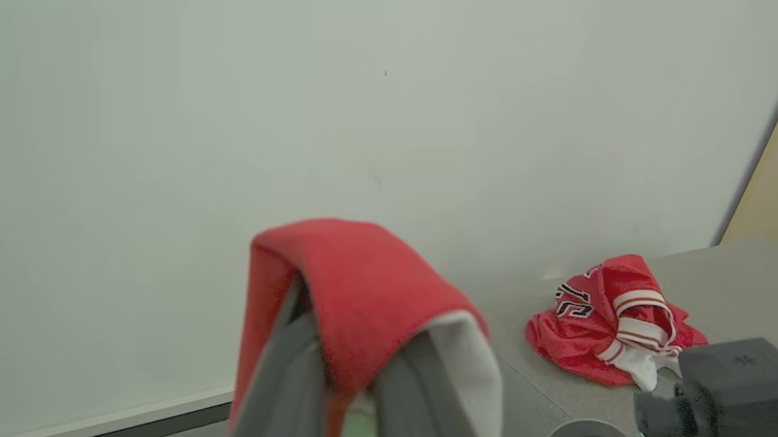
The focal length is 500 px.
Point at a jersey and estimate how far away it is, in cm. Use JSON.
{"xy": [607, 320], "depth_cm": 55.3}
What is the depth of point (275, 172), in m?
0.719
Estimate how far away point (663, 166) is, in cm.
124.5
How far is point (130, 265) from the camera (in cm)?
66.6
